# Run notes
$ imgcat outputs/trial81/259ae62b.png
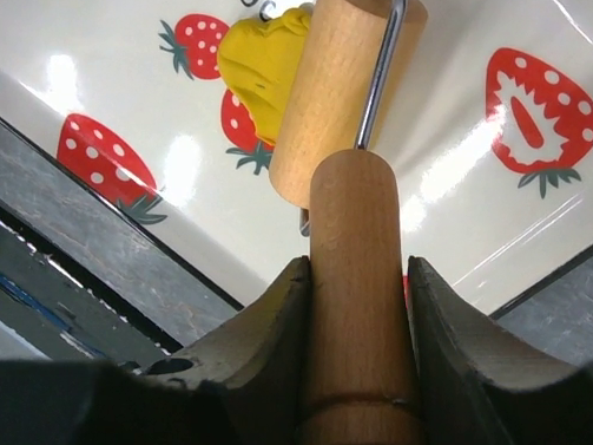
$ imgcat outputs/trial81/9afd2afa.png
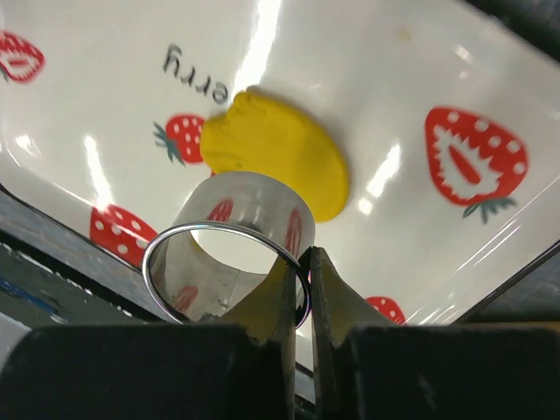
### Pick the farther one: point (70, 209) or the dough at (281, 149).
point (70, 209)

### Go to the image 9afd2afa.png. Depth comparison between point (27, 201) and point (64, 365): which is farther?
point (27, 201)

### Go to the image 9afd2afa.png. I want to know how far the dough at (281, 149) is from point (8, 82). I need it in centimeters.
19.4

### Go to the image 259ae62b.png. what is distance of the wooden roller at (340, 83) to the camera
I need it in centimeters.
18.7

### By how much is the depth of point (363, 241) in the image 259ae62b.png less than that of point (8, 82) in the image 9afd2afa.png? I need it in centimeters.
12.9

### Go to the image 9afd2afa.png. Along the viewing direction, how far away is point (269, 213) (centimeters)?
13.0

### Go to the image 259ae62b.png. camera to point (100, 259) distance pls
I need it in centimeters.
38.8

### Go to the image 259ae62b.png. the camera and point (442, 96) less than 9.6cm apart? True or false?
false

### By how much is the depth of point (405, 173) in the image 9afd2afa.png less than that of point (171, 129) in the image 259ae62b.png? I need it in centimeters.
9.0

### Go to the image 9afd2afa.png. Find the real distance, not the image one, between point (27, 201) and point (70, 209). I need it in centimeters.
4.5

